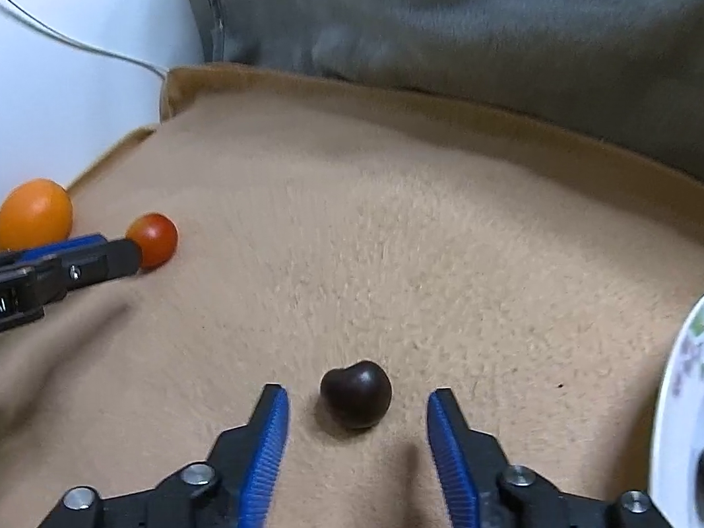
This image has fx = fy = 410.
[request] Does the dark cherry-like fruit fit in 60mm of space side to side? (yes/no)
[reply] yes
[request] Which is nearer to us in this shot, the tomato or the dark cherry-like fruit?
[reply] the dark cherry-like fruit
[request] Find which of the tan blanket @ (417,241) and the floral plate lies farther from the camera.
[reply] the tan blanket
